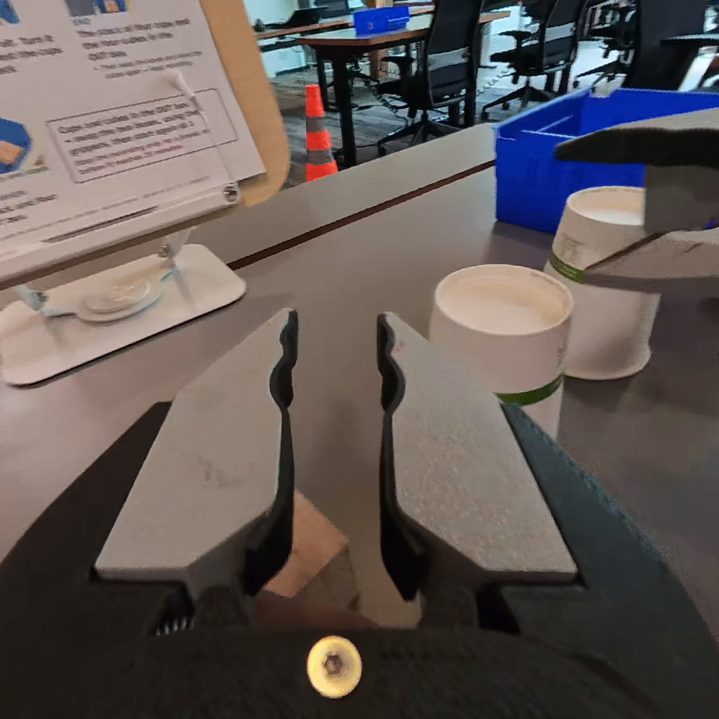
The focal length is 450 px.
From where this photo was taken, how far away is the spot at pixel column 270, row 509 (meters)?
0.071 m
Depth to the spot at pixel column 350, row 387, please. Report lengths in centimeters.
33.3 cm
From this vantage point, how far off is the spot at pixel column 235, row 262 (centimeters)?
50.3 cm
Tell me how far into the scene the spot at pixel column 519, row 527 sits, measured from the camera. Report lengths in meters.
0.071 m
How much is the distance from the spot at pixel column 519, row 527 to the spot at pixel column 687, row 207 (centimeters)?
21.5 cm
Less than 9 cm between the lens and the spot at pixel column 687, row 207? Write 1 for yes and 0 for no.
0
